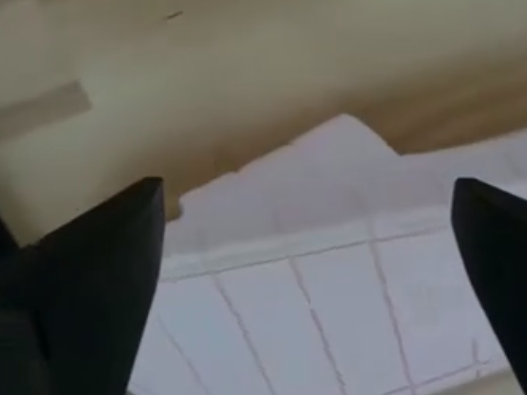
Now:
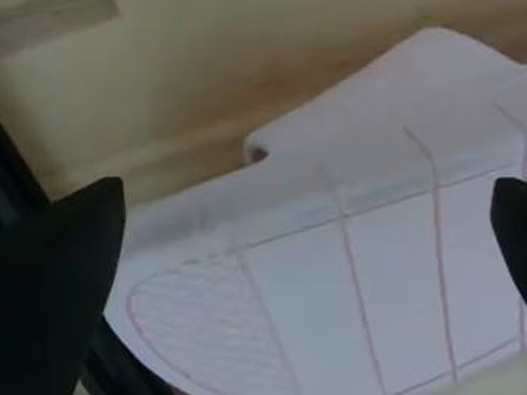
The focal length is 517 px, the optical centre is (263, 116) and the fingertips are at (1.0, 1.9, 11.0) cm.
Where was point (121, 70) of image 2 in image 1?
[94, 153]
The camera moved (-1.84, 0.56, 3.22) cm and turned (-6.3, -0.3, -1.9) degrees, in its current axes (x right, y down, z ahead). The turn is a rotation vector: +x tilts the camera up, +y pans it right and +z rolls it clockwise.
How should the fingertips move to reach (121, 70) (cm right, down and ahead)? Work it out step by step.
In image 1: (94, 153)
Lens distortion: small
Without the rotation = (94, 153) rotated by (6.3, 0.3, 1.9) degrees = (97, 91)
Shift in x = 97 - 121 = -24 px
Pixels from centre = 97 - 263 = -166 px
Depth = (focal length · move right - pixels from centre · move ahead) / shift = (517 · (-1.84) - (-166) · 3.22) / (-24) = (-951.28 - (-534.52)) / (-24) = -416.76 / (-24) = 17.4 cm
Right of the camera = (x - centre x) · depth / focal length = (121 - 263) · 17.4 / 517 = -4.8 cm
Down from the camera = (y - centre y) · depth / focal length = (70 - 116) · 17.4 / 517 = -1.5 cm
Offset = (right, down, depth) - fingertips = (-4.8, -1.5, 17.4) - (1.0, 1.9, 11.0) = (-5.8, -3.4, 6.4) cm
Between the fingers? no
